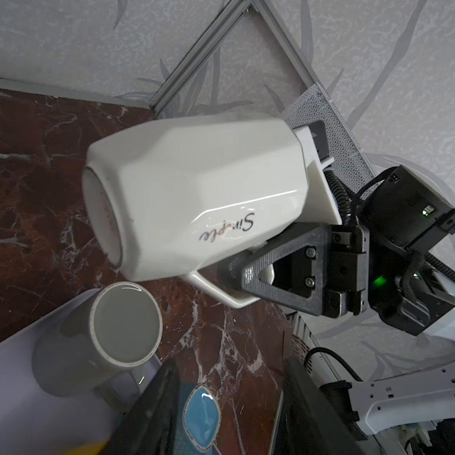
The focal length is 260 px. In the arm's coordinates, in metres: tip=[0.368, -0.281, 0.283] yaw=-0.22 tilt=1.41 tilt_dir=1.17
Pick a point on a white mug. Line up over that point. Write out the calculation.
White mug: at (193, 187)
Going straight down, the gripper lands: below the picture
Offset right in the picture ≈ -0.039 m
Offset up in the picture ≈ 0.056 m
Picture right, in the arm's axes = (cos(yaw), sin(yaw)) = (cos(-0.22), sin(-0.22)) = (0.976, -0.218)
Picture up, in the arm's axes = (-sin(yaw), cos(yaw)) = (0.218, 0.976)
Move = offset right · picture right + offset up · picture up = -0.039 · (0.976, -0.218) + 0.056 · (0.218, 0.976) = (-0.026, 0.063) m
Goal = tip + move = (0.368, -0.281) + (-0.026, 0.063) = (0.342, -0.218) m
Distance to move = √((-0.026)² + 0.063²) = 0.068 m
Lined up before the move (within 0.02 m)? 0.068 ≥ 0.02, so no
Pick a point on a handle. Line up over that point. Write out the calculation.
Handle: at (237, 302)
Going straight down, the gripper lands: below the picture
Offset right in the picture ≈ 0.037 m
Offset up in the picture ≈ 0.059 m
Picture right, in the arm's axes = (cos(yaw), sin(yaw)) = (cos(-0.22), sin(-0.22)) = (0.976, -0.218)
Picture up, in the arm's axes = (-sin(yaw), cos(yaw)) = (0.218, 0.976)
Move = offset right · picture right + offset up · picture up = 0.037 · (0.976, -0.218) + 0.059 · (0.218, 0.976) = (0.049, 0.050) m
Goal = tip + move = (0.368, -0.281) + (0.049, 0.050) = (0.417, -0.231) m
Distance to move = √(0.049² + 0.050²) = 0.070 m
Lined up before the move (within 0.02 m)? 0.070 ≥ 0.02, so no
